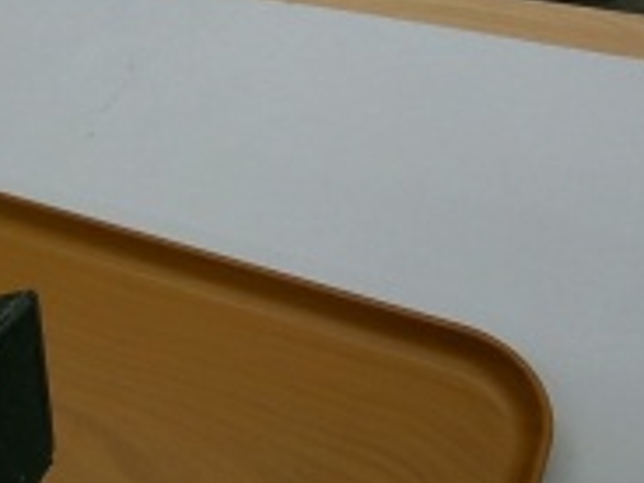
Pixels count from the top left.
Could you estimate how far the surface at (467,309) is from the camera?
10.5 inches.
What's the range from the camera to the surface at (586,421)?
9.0 inches.
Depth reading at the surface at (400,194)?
12.4 inches.
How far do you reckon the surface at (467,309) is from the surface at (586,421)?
2.2 inches.
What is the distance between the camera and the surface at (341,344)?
10.0 inches.
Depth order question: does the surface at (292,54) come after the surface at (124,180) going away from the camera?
Yes.
